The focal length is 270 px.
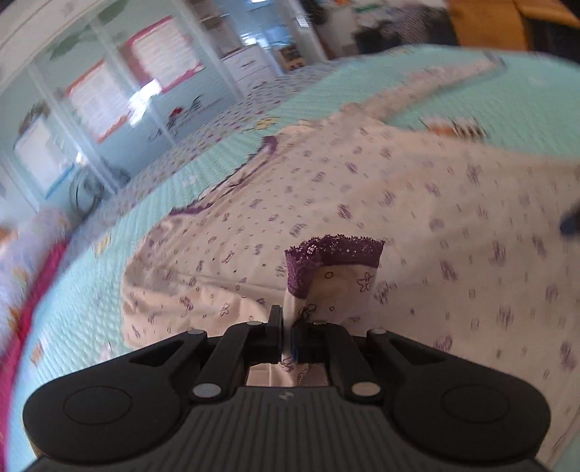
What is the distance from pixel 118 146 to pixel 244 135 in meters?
1.746

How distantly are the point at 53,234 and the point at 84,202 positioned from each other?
102.1 cm

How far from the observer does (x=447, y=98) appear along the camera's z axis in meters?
0.363

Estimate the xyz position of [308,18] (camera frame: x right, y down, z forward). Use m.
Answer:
(0.233, -2.199, 1.927)

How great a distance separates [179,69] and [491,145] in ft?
7.243

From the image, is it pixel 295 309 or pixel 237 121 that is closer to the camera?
pixel 295 309

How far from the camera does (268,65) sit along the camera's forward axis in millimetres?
1963

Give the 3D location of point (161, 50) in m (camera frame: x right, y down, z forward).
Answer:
(-0.967, -1.532, 1.546)

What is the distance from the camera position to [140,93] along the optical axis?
166.7cm

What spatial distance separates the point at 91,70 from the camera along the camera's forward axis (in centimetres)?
139.8

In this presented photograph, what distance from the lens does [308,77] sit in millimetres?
1015

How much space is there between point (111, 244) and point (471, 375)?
29.91 inches

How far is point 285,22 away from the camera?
7.002ft

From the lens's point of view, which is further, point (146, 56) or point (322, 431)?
point (146, 56)

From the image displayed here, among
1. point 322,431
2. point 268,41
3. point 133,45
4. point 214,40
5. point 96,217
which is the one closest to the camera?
point 322,431

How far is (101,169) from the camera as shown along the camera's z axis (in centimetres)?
183.8

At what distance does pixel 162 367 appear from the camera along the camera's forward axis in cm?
6.5

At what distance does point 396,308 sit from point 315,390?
126 mm

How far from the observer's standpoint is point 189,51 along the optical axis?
1636 millimetres

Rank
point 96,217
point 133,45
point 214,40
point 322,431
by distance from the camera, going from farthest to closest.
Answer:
point 214,40 > point 133,45 > point 96,217 > point 322,431

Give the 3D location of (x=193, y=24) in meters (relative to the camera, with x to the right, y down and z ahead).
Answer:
(-0.729, -1.757, 1.522)

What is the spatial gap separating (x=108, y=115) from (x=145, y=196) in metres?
1.583
